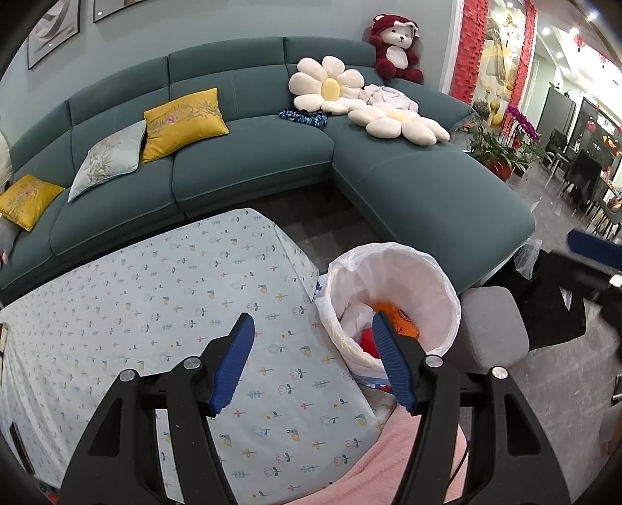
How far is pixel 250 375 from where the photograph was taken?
31.7cm

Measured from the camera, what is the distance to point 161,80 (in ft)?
2.934

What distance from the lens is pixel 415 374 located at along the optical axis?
72 millimetres

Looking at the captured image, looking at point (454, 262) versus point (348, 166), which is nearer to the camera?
point (454, 262)

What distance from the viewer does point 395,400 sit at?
36.7 centimetres

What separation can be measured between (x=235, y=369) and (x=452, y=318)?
0.399 metres

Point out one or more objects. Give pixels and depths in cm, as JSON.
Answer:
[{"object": "white liner", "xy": [389, 256], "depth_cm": 46.6}, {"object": "tabletop", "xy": [163, 310], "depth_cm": 37.4}, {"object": "teal sofa", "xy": [427, 186], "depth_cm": 71.6}, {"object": "grey stool", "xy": [489, 326], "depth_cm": 54.2}]

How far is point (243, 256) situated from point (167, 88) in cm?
125.9

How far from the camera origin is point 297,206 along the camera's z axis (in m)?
1.259

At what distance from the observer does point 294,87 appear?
1.157m

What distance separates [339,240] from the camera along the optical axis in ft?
3.665

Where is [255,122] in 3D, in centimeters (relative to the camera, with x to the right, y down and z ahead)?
(-28.1, -64.7, 104.3)

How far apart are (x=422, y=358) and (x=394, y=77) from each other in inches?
76.38

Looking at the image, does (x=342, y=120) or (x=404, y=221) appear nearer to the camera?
(x=404, y=221)

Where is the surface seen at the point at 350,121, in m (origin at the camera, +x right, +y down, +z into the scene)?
(0.194, -0.656, 1.066)

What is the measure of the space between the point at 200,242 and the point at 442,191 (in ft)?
2.435

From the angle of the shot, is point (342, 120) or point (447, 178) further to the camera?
point (342, 120)

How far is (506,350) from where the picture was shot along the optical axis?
48.7cm
